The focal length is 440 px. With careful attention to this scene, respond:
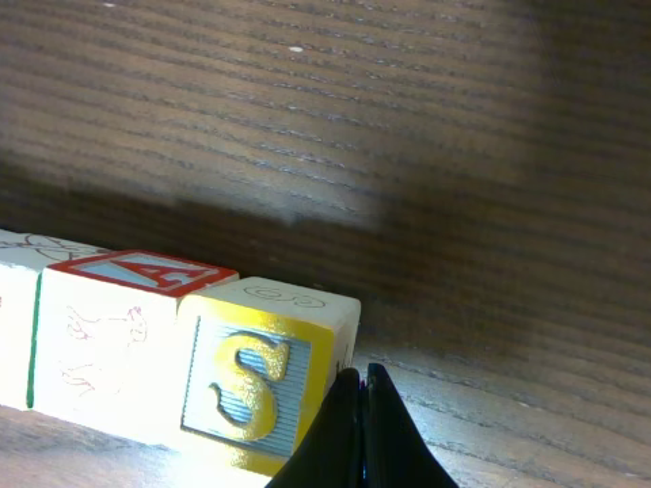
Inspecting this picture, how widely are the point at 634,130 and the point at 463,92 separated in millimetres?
39

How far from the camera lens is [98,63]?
0.115 meters

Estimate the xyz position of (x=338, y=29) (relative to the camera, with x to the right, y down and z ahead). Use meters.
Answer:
(0.003, -0.051, 0.103)

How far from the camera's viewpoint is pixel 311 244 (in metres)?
0.111

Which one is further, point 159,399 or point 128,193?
point 128,193

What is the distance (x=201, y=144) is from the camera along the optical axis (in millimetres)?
113

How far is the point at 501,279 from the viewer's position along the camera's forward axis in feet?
0.339

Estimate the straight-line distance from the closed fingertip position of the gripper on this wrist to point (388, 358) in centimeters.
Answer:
2.0

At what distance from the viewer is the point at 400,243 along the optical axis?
0.350 feet

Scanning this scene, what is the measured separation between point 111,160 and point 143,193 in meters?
0.012

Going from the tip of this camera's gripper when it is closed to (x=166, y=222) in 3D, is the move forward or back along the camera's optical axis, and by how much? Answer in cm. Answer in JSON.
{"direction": "forward", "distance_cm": 2.2}

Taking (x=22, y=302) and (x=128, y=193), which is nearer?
(x=22, y=302)

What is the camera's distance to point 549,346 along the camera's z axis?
103 mm

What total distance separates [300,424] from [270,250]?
0.148 ft

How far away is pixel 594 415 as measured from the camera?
103mm

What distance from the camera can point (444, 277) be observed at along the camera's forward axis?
0.347 feet

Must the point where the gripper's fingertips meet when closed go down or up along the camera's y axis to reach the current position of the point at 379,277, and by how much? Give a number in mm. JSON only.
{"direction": "up", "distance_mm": 26}

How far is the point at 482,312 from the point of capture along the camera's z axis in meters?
0.105

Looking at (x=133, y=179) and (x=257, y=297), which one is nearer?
(x=257, y=297)

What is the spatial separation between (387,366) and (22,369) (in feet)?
0.264

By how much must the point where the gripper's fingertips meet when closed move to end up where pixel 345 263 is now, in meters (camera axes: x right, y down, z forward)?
(0.000, -0.030, 0.015)

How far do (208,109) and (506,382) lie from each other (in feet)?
0.330

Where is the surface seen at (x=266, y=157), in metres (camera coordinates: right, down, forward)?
(-0.014, -0.021, 0.110)

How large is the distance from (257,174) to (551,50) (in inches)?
2.92

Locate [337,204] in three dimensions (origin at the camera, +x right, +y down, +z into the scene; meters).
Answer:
(0.003, -0.010, 0.108)
